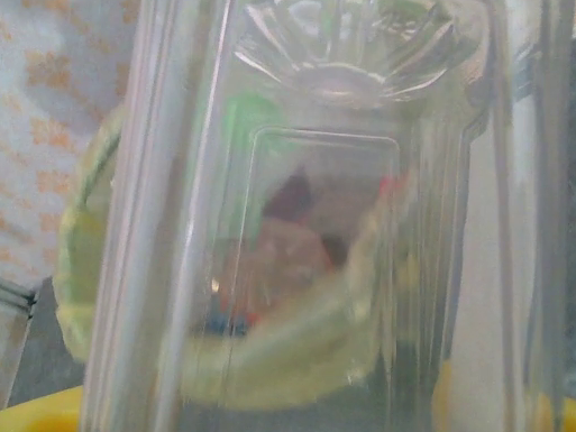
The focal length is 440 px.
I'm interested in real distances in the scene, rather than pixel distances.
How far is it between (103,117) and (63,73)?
0.068 m

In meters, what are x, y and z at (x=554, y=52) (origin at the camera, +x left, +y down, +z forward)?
(-0.281, -0.173, 0.451)

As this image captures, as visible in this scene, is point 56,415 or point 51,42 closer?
point 56,415

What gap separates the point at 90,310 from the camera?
0.817 feet

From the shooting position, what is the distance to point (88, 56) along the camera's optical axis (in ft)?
1.621

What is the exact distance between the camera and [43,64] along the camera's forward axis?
1.631ft

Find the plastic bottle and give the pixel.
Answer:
[321, 235]

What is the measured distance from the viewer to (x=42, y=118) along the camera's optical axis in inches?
21.77

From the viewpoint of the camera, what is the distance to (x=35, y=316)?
0.772 m

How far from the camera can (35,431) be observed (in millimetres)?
66

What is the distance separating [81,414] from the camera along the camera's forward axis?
0.071m

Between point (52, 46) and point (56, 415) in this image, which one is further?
point (52, 46)

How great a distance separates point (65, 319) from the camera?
0.801 ft

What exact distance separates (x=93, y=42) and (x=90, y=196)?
0.817ft

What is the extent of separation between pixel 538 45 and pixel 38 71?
1.771 feet

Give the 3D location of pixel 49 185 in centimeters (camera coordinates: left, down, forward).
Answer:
(34.3, -4.4, 64.1)

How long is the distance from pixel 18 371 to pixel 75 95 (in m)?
0.471
